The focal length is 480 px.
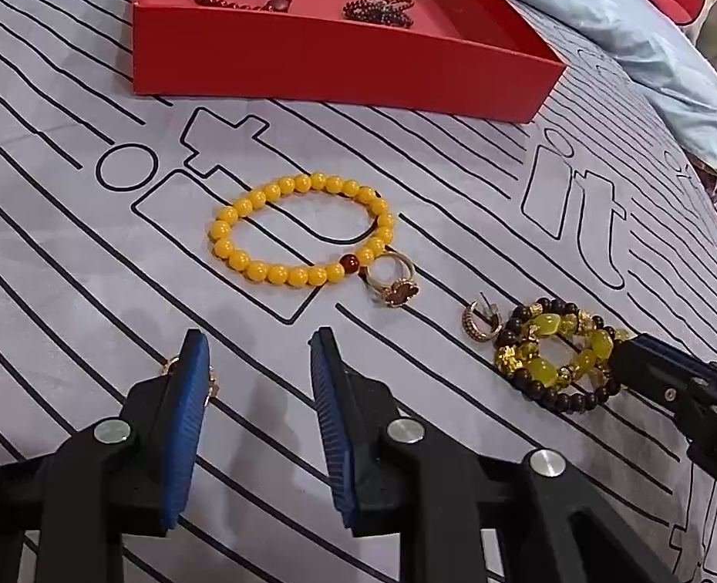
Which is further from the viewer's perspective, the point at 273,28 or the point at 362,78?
the point at 362,78

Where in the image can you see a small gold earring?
(213, 385)

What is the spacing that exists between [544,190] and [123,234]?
224 mm

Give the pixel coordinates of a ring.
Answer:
(392, 286)

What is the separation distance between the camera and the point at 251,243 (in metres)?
0.176

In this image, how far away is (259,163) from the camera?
7.68 inches

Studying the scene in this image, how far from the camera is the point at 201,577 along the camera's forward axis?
0.117 metres

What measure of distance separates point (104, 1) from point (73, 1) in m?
0.020

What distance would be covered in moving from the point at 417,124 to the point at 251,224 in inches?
4.65

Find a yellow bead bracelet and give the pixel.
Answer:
(301, 229)

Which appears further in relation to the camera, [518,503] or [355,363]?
[355,363]

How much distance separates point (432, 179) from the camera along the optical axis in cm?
22.8

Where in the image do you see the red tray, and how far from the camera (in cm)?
[334, 72], 21.0 cm

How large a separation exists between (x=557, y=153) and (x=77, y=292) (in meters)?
0.285

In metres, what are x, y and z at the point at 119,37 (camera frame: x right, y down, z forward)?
(-0.127, -0.137, 0.207)

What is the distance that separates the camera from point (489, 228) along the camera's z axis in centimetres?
22.5

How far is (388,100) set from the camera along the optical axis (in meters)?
0.237

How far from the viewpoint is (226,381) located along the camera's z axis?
0.149 m

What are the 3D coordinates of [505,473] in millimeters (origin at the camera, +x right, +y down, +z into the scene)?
(28, 33, 80)

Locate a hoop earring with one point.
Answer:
[480,323]

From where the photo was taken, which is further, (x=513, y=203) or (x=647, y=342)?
(x=513, y=203)

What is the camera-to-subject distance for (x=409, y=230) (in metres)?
0.206
